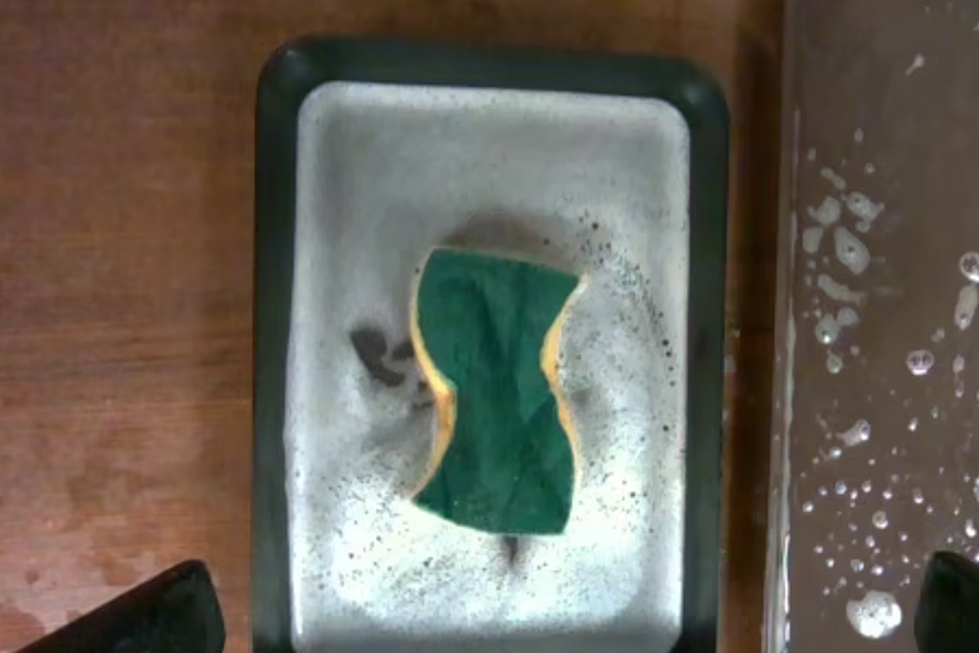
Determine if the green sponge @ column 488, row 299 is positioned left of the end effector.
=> yes
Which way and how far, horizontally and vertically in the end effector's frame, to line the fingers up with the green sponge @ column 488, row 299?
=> Left: 3.5 centimeters, then down: 3.7 centimeters.
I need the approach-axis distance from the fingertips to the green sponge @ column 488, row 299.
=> About 19.5 centimeters.
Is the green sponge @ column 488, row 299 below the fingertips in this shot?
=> No.
